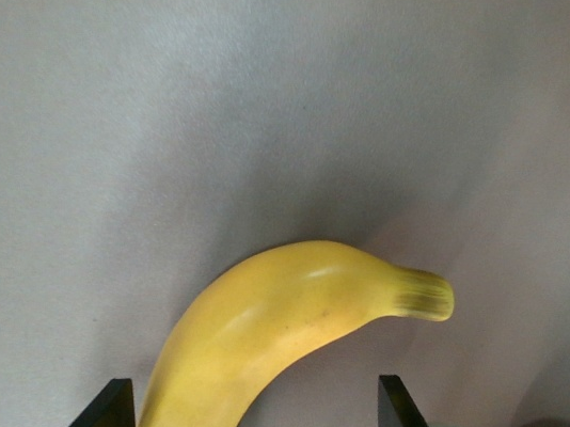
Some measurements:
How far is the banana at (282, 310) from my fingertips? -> 0.047 m
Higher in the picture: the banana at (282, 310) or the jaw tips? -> the banana at (282, 310)
